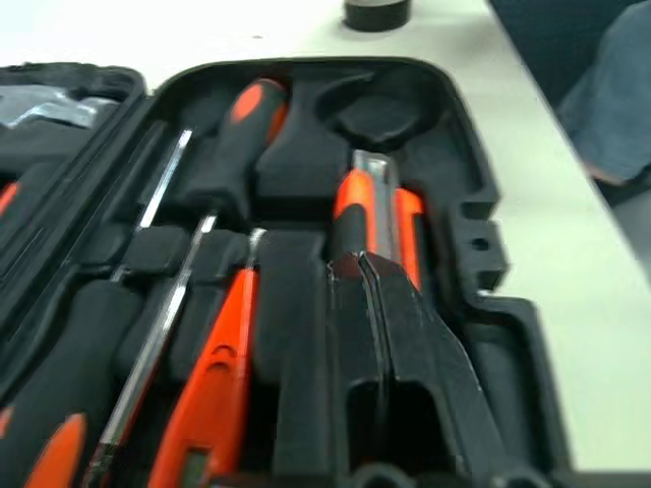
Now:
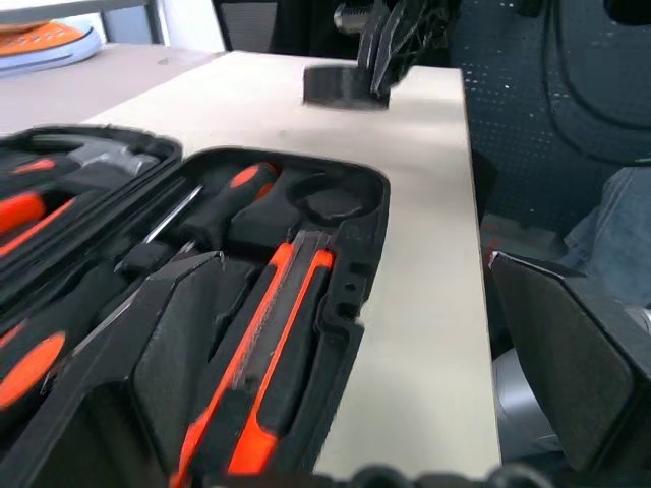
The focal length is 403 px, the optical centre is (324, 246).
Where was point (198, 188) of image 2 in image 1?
[187, 133]
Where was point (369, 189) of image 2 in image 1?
[417, 89]
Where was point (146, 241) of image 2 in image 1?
[143, 227]
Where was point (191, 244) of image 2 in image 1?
[211, 217]
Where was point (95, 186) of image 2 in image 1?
[42, 156]
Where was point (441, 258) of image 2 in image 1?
[536, 167]
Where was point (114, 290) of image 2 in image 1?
[128, 316]
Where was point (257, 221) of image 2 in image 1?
[293, 163]
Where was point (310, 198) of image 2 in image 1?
[344, 117]
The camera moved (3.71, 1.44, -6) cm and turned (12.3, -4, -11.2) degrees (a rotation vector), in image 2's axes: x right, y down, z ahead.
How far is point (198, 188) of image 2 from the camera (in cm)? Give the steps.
In image 1: (187, 133)
Lens distortion: small
With the camera's turn undone = (187, 133) rotated by (-12.3, 4, 11.2) degrees = (237, 203)
Shift in x = 237 - 198 = 39 px
Pixels from centre = 237 - 324 = -87 px
Depth = (focal length * move right - pixels from centre * move ahead) / shift = (403 * 3.71 - (-87) * (-6)) / 39 = (1495.13 - 522) / 39 = 973.13 / 39 = 25.0 cm
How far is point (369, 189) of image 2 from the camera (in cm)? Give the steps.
In image 1: (417, 89)
Lens distortion: small
With the camera's turn undone = (417, 89) rotated by (-12.3, 4, 11.2) degrees = (461, 202)
Shift in x = 461 - 369 = 92 px
Pixels from centre = 461 - 324 = 137 px
Depth = (focal length * move right - pixels from centre * move ahead) / shift = (403 * 3.71 - 137 * (-6)) / 92 = (1495.13 - (-822)) / 92 = 2317.13 / 92 = 25.2 cm
